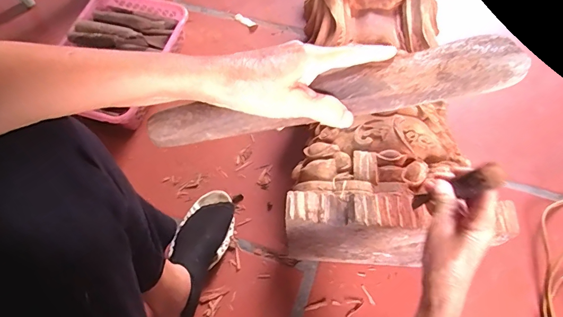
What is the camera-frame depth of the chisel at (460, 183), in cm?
42.7
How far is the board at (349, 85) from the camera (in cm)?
34.6
